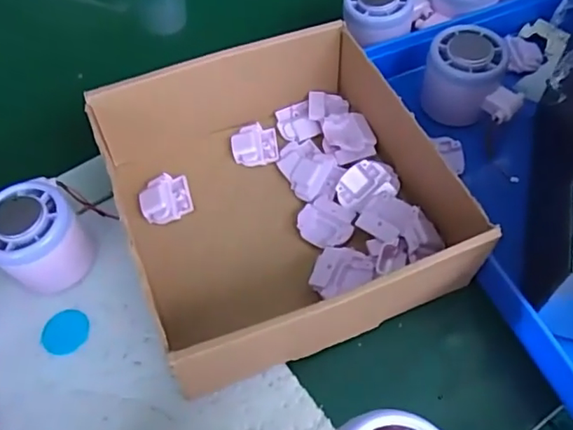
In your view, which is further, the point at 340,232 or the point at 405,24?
the point at 405,24

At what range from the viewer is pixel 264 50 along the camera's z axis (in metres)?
0.412

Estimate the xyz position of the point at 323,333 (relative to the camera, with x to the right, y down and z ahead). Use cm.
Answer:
(2.3, 7.3, 33.8)

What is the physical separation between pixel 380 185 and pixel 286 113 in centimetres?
10.4

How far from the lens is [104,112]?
372 millimetres

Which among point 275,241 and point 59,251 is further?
point 275,241

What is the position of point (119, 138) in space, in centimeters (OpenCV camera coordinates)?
(-11.6, -5.3, 38.3)

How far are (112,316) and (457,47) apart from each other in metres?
0.302

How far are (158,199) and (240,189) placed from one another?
5.9cm

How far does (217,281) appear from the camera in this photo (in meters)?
0.364

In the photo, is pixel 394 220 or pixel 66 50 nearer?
pixel 394 220

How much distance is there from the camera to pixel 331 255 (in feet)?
1.172

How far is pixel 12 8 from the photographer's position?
1.174 meters

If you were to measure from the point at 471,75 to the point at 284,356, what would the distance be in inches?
9.20

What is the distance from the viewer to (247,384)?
32.8 centimetres

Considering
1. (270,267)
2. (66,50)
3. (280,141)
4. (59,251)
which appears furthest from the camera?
(66,50)

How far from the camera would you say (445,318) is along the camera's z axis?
353 millimetres

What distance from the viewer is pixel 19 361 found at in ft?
1.104

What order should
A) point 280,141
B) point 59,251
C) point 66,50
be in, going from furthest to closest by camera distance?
point 66,50, point 280,141, point 59,251

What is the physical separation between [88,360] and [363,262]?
0.600 ft

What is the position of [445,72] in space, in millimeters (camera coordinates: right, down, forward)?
(114, -102, 394)

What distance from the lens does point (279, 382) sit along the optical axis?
1.075 ft

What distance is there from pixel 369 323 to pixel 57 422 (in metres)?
0.194
